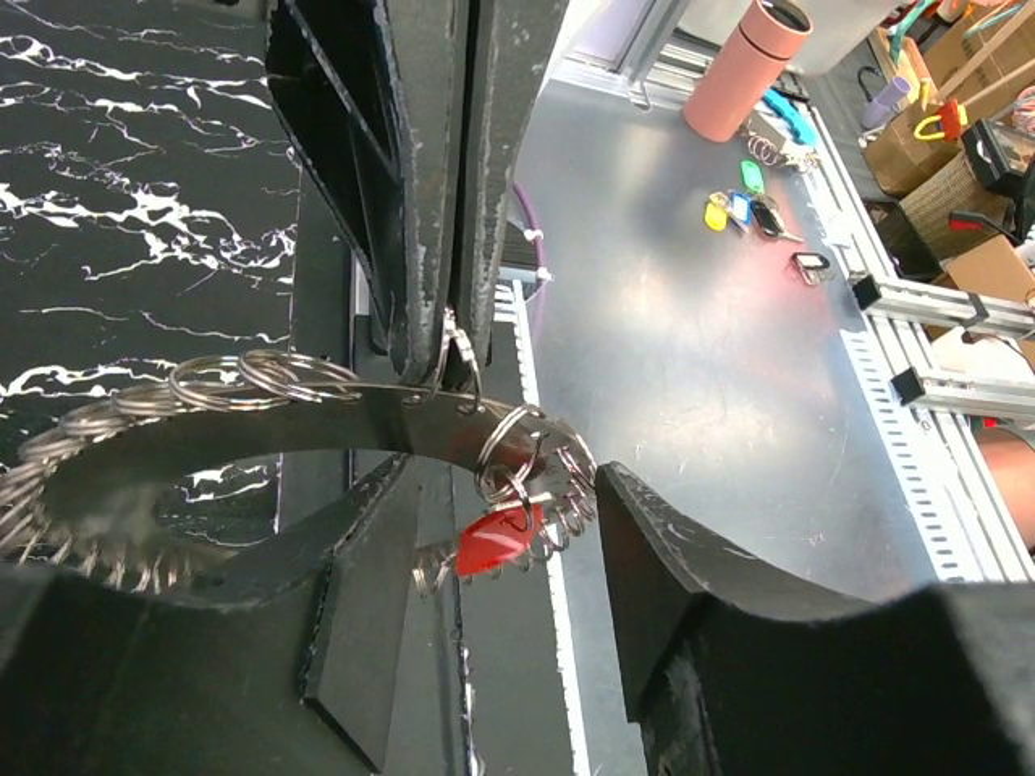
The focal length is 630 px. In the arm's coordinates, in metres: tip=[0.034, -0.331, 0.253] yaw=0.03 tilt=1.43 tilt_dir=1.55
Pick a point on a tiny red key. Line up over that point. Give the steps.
Tiny red key: pixel (498, 539)
Spot straight below the gripper: (511, 475)
Gap right in the image ≈ 0.000 m
Gap up in the image ≈ -0.013 m
Image right, in the arm's axes = (cos(yaw), sin(yaw)) = (cos(0.03), sin(0.03)) = (1.000, 0.030)
Image up, in the arm's axes = (-sin(yaw), cos(yaw)) = (-0.030, 1.000)
Move = gap right × image right + gap up × image up = 0.000 × (1.000, 0.030) + (-0.013) × (-0.030, 1.000) = (0.000, -0.013) m
Goal = tip + move = (0.034, -0.331) + (0.000, -0.013) = (0.034, -0.344) m
Distance to move = √(0.000² + (-0.013)²) = 0.013 m
Lined up before the move (within 0.02 m)? 0.013 < 0.02, so yes
